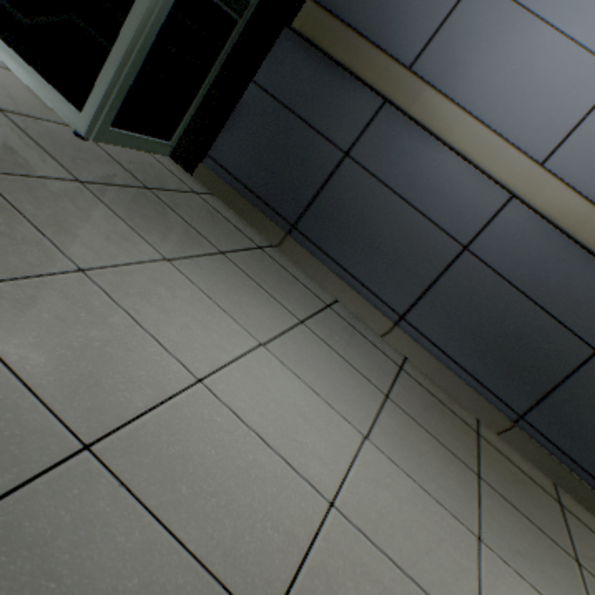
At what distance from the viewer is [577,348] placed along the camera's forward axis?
9.31 ft

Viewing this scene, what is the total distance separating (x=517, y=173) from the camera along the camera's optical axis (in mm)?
2767

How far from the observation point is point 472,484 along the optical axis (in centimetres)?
219

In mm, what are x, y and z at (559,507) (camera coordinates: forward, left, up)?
(2646, -1245, -1026)

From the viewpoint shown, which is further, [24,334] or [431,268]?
[431,268]

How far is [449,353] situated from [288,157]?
4.69ft

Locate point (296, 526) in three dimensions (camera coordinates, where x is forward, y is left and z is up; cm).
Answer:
(126, 1, -56)

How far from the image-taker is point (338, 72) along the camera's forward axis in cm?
301

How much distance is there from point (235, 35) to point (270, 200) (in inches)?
36.0

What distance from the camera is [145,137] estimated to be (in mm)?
3010

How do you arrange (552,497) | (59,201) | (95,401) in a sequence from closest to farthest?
1. (95,401)
2. (59,201)
3. (552,497)

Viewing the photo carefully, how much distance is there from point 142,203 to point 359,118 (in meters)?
1.32

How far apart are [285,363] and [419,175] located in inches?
58.3

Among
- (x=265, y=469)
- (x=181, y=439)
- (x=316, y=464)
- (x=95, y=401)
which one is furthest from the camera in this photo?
(x=316, y=464)

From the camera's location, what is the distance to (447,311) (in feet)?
9.83

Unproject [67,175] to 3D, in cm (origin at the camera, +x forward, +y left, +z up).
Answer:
(209, 93, 48)

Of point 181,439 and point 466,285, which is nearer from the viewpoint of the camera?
point 181,439

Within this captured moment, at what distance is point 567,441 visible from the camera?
290cm

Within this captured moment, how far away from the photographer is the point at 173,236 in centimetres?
229

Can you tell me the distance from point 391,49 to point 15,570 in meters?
2.89

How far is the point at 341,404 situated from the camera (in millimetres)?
1996

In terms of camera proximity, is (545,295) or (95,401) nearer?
(95,401)

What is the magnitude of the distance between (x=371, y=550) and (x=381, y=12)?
262 centimetres
